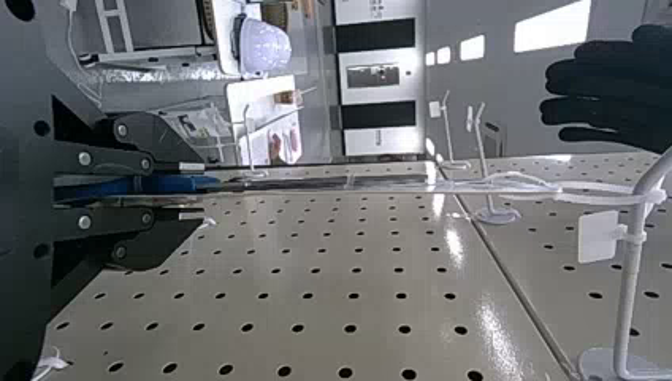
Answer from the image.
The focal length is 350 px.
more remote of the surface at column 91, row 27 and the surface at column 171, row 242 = The surface at column 91, row 27
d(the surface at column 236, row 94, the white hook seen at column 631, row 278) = 155.1cm
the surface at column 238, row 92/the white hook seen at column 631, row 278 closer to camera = The white hook seen at column 631, row 278
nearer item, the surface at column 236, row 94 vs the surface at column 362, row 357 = The surface at column 362, row 357
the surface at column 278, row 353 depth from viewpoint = 17.3cm
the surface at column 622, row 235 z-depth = 11.9cm
